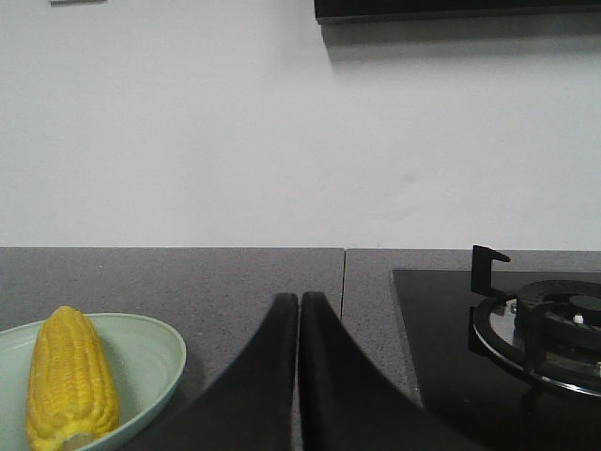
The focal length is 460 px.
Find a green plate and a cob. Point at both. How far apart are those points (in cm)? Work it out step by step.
Green plate: at (145, 349), depth ~ 37.1 cm
Cob: at (71, 394), depth ~ 28.2 cm
Gap in the image plane ~ 1.4 cm
Depth gap = 37.1 - 28.2 = 8.9 cm
Total distance = sqrt(gap in the image plane**2 + depth gap**2) = sqrt(1.4**2 + 8.9**2) = 9.0 cm
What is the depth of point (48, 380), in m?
0.301
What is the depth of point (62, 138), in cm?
69.3
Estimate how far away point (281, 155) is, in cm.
66.0
